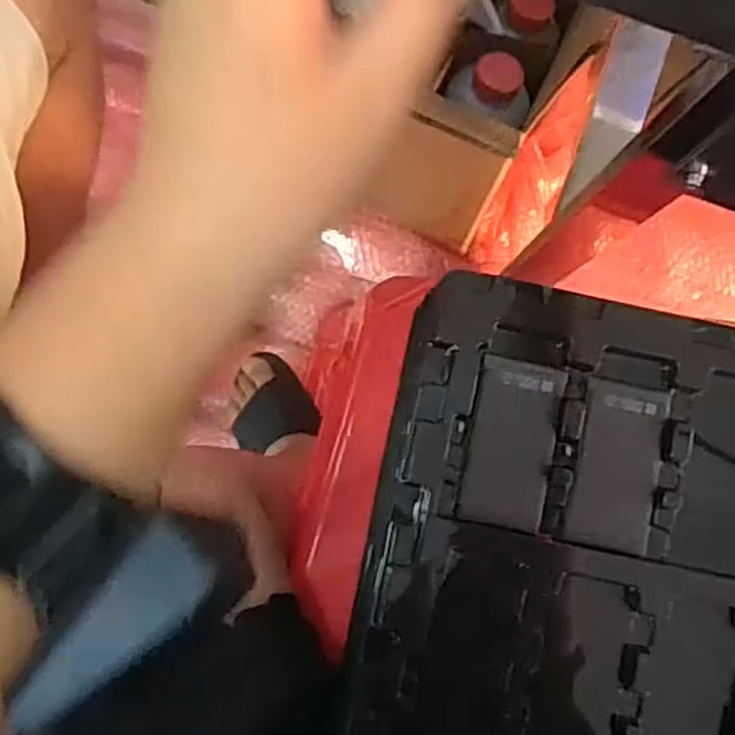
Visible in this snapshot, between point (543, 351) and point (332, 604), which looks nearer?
point (543, 351)

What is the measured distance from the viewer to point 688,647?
1.284 ft

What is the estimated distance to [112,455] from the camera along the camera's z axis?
0.603ft

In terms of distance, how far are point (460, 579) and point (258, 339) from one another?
2.087ft

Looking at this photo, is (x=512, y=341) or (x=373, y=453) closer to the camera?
(x=512, y=341)

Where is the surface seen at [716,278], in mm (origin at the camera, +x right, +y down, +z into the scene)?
(476, -121, 1021)

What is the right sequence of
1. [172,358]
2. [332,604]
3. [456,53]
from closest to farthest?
1. [172,358]
2. [332,604]
3. [456,53]

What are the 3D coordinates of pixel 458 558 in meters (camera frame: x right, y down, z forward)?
(0.046, 0.098, 0.382)

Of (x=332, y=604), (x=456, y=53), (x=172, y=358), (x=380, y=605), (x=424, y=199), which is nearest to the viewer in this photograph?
(x=172, y=358)

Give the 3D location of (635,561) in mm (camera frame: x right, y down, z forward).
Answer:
(140, 101, 392)

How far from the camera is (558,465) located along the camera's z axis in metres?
0.391

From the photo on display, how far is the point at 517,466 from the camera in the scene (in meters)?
0.388

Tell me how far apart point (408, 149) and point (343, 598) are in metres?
0.626

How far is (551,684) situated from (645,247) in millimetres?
752

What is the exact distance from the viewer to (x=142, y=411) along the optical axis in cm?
18.7

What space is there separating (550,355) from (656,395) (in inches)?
2.42

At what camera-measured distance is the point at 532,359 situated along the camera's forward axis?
0.394 m

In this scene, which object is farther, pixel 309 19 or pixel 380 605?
pixel 380 605

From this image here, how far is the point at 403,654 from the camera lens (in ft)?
1.231

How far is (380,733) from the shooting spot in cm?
37.3

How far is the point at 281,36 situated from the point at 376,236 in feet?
2.693

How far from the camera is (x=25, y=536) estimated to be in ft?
0.610

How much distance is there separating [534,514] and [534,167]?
0.635 metres
